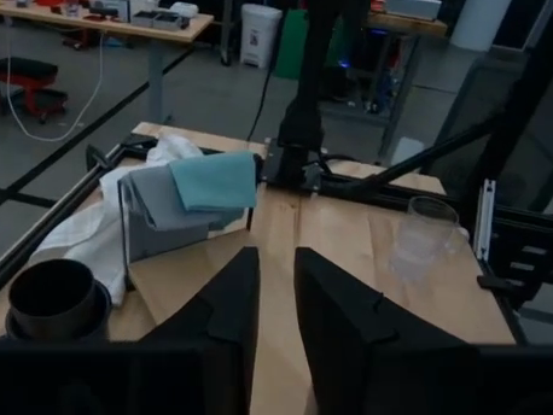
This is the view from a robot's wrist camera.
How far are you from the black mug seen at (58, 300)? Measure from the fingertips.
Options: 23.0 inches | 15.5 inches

15.5 inches

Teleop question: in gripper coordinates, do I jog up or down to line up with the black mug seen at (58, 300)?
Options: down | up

down

